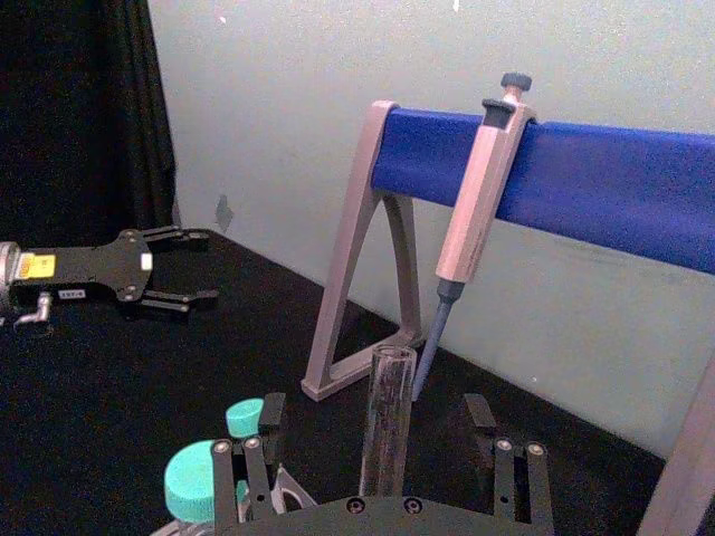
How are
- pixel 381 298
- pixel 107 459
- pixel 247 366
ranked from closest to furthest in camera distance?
1. pixel 107 459
2. pixel 247 366
3. pixel 381 298

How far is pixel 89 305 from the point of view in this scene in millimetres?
574

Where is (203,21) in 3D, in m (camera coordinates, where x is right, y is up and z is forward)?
(-0.249, 0.407, 0.718)

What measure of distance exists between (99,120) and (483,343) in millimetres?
852

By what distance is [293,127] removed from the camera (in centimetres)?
62.5

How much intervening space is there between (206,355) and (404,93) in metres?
0.360

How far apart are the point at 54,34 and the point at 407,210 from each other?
0.782 metres

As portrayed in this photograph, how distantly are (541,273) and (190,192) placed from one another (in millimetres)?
738

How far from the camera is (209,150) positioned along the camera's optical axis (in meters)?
0.812

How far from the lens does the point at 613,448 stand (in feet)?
1.236

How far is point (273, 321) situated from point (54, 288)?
260 mm

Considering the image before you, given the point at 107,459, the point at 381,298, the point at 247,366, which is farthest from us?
the point at 381,298

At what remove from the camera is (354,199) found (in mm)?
382

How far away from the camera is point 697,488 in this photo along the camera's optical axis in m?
0.221

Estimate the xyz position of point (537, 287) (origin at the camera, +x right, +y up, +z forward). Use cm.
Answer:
(17.5, -1.8, 41.9)

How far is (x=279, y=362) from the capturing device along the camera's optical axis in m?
0.478

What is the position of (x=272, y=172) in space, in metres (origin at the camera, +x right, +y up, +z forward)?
(-0.130, 0.151, 0.690)

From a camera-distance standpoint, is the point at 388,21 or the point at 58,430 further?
the point at 388,21

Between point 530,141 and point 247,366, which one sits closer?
point 530,141

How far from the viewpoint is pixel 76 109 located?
0.841 metres

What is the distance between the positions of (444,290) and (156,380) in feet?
1.023

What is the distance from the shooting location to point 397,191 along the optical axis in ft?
1.186

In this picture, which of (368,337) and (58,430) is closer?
(58,430)
